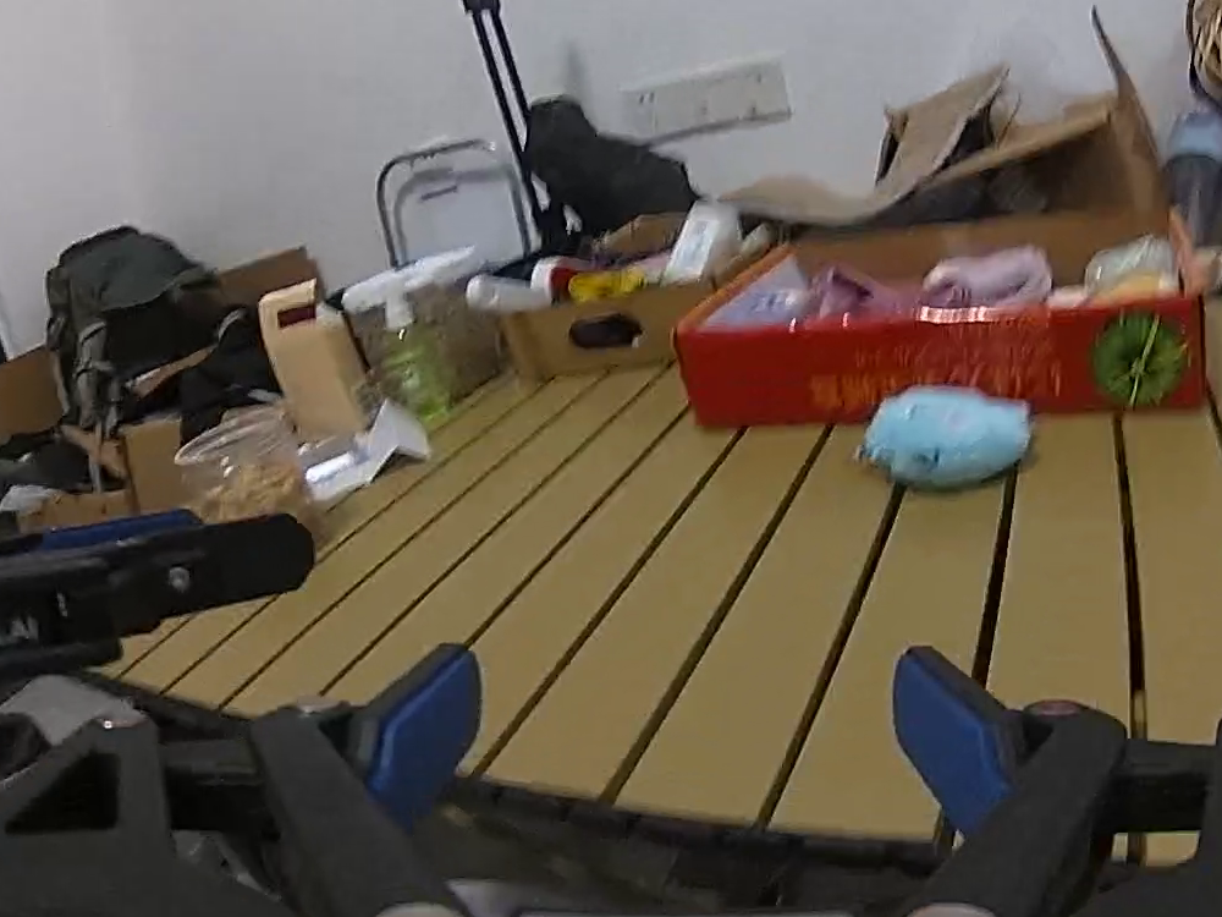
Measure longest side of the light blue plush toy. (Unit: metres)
0.09 meters.

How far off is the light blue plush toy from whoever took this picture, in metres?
Maybe 0.45 meters.

